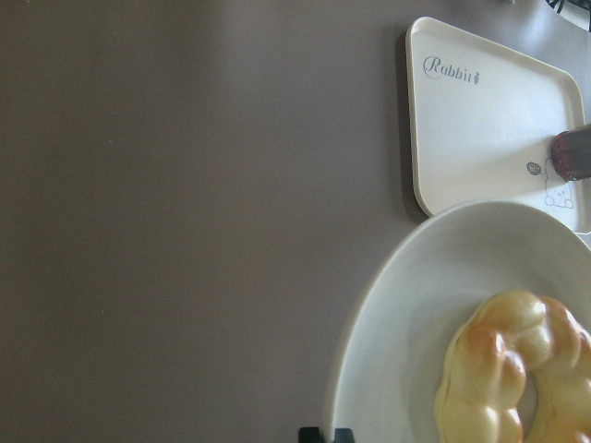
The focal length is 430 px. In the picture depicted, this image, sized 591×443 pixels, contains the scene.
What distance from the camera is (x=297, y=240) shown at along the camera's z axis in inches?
14.03

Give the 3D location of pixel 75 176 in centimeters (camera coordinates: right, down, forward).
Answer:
(-14.7, -3.1, 28.5)

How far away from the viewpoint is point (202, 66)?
34.0cm

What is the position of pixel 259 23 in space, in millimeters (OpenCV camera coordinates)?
(-31, -174, 372)

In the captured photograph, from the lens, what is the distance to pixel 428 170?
437mm

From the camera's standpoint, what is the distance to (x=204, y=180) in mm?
327

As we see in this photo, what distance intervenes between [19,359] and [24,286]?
0.142ft

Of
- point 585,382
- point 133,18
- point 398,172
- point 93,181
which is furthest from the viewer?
point 398,172

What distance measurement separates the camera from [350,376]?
18.4 centimetres

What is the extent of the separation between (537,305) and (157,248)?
235 millimetres

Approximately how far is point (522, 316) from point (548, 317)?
0.017 meters

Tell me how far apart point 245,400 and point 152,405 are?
2.59 inches

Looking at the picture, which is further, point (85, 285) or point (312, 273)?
point (312, 273)

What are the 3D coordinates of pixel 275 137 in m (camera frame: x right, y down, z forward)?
(-0.017, -0.073, 0.362)

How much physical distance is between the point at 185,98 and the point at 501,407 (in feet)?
0.940

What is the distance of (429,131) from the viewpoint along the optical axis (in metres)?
0.446

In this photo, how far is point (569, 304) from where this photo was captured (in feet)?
0.758

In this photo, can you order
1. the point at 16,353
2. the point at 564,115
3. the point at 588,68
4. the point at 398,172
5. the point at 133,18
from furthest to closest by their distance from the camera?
the point at 588,68, the point at 564,115, the point at 398,172, the point at 133,18, the point at 16,353

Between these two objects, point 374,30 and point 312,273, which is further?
point 374,30

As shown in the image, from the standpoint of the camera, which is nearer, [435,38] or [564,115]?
[435,38]

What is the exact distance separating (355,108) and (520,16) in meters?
0.326

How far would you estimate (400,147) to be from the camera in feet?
1.399

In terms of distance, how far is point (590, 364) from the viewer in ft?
0.668
